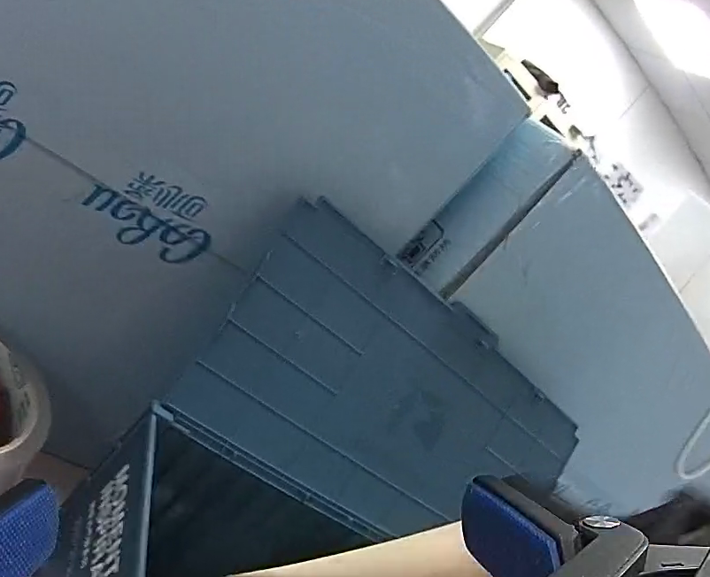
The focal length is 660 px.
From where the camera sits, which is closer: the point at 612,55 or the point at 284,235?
the point at 284,235

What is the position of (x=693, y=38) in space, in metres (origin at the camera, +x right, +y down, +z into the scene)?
(1.917, -1.387, 3.151)

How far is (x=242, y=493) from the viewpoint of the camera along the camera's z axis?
248 millimetres

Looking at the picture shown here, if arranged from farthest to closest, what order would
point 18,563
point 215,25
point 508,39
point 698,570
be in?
1. point 508,39
2. point 215,25
3. point 18,563
4. point 698,570

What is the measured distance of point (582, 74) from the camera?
407.7 cm

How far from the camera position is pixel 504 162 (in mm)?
282

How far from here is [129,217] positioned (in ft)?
0.80

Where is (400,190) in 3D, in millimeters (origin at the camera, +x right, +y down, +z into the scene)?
(19, -41, 275)

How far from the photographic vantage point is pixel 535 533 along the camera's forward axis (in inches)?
4.45

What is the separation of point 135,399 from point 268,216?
106 millimetres

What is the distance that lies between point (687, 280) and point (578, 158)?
9.43 inches

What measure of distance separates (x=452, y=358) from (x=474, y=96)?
112mm

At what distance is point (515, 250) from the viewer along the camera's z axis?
28.0 cm

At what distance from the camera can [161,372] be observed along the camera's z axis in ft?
0.93

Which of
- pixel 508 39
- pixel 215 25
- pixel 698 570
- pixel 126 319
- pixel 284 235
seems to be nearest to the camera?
pixel 698 570

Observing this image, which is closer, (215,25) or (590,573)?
(590,573)

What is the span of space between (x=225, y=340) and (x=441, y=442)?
113mm

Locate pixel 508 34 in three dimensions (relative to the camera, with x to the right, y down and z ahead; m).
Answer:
(0.991, -1.576, 3.853)

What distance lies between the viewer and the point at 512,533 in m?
0.12

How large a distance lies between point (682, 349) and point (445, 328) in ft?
0.59

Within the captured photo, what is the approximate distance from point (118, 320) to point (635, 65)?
4.67 metres

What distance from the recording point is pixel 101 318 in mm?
261

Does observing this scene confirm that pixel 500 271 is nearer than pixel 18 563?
No
